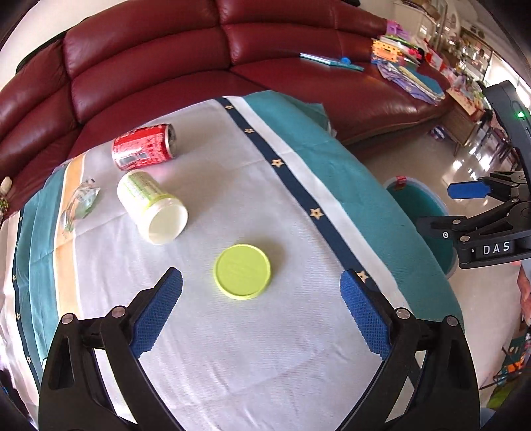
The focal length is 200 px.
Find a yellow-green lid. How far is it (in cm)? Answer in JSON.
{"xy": [242, 270], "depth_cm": 18.8}
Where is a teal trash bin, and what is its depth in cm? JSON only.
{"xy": [414, 196], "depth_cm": 36.4}
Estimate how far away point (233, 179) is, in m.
0.257
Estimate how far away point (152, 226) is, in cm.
17.5
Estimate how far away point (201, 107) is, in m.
0.361
